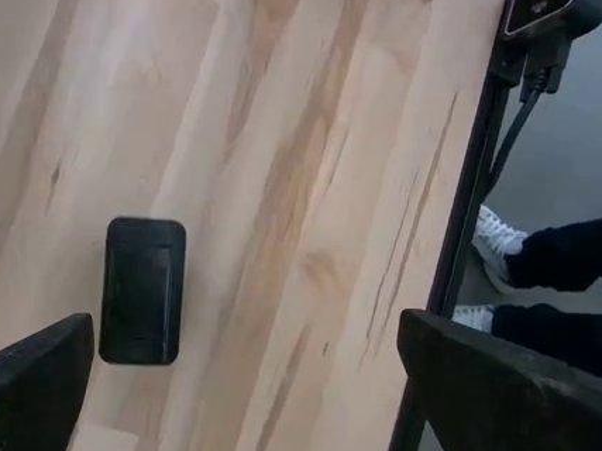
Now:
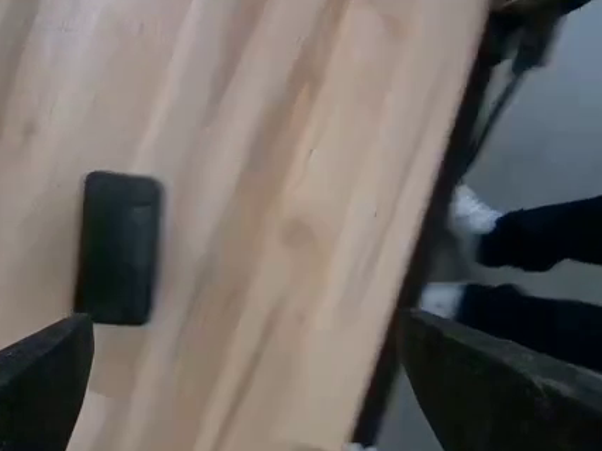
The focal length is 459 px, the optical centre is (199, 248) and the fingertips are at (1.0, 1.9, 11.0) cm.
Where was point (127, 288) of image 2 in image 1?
[151, 329]
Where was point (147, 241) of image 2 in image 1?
[169, 282]
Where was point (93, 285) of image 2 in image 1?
[118, 327]
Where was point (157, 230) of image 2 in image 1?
[180, 271]
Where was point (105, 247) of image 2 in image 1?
[128, 289]
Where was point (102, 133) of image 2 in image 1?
[123, 179]
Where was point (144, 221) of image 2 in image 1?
[166, 263]
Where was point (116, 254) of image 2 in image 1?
[140, 296]
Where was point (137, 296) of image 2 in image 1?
[161, 337]
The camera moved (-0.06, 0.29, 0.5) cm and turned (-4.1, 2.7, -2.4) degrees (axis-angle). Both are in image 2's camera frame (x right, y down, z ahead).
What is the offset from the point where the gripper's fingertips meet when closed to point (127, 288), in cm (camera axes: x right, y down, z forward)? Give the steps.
Match in image 1: (151, 329)
Lens distortion: small
Without the rotation = (151, 329) rotated by (4.1, -2.7, 2.4) degrees = (127, 293)
Parallax in y = 293 - 288 = 5 px, too small to triangulate
Depth ≈ 17.2 cm
Right of the camera = (x - centre x) × depth / focal length = (127 - 199) × 17.2 / 459 = -2.7 cm
Down from the camera = (y - centre y) × depth / focal length = (288 - 248) × 17.2 / 459 = 1.5 cm
Offset = (right, down, depth) - fingertips = (-2.7, 1.5, 17.2) - (1.0, 1.9, 11.0) = (-3.7, -0.4, 6.2) cm
Would the fingertips close on that exact spot? no
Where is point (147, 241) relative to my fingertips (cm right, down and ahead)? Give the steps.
Match in image 1: (169, 282)
Lens distortion: small
Without the rotation = (169, 282) rotated by (4.1, -2.7, 2.4) degrees = (147, 247)
Parallax in y = 247 - 241 = 6 px, too small to triangulate
Depth ≈ 17.4 cm
Right of the camera = (x - centre x) × depth / focal length = (147 - 199) × 17.4 / 459 = -2.0 cm
Down from the camera = (y - centre y) × depth / focal length = (241 - 248) × 17.4 / 459 = -0.3 cm
Offset = (right, down, depth) - fingertips = (-2.0, -0.3, 17.4) - (1.0, 1.9, 11.0) = (-3.0, -2.2, 6.4) cm
Would the fingertips close on that exact spot? no
